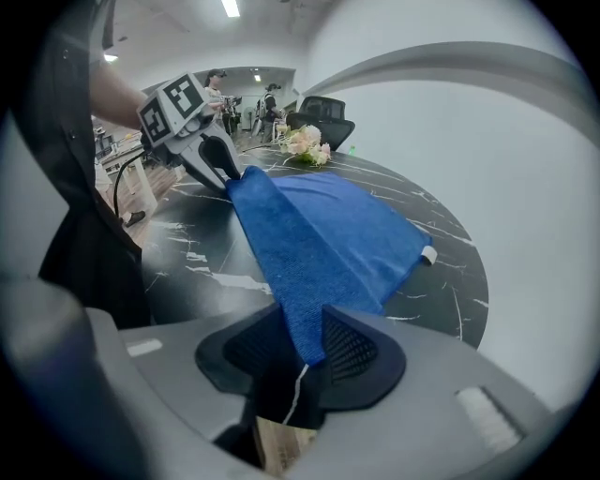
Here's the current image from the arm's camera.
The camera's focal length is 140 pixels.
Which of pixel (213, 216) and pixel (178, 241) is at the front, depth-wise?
pixel (178, 241)
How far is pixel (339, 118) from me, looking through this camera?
around 829 millimeters
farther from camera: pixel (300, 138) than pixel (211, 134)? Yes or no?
yes
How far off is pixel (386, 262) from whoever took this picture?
around 159 millimeters
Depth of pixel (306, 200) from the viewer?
around 236 millimeters
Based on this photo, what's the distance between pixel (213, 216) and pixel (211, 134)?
around 145 millimeters
